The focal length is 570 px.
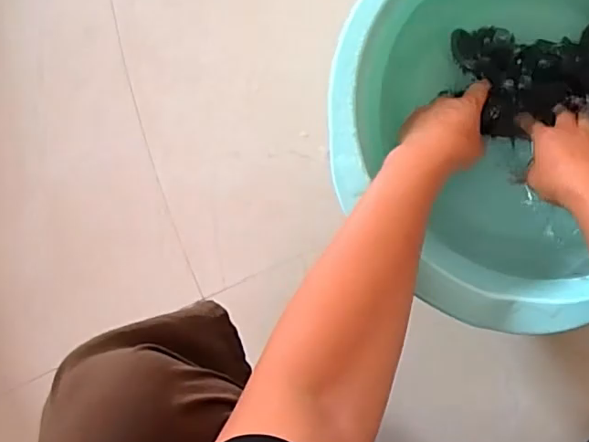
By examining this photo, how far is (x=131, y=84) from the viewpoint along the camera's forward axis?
2.302 ft

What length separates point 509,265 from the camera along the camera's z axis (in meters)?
0.497

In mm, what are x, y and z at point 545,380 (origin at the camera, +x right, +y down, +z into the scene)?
(284, 185, 587)

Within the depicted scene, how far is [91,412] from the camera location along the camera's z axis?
28.4cm

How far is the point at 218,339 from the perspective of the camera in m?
0.514

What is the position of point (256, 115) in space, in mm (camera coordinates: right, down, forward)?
(-49, -122, 658)

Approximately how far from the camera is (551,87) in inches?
19.46

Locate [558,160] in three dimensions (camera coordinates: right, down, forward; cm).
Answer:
(22.2, -5.5, 44.3)

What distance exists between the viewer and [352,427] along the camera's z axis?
0.318 m

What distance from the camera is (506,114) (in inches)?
19.83

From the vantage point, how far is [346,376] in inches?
13.04

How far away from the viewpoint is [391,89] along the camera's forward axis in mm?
552
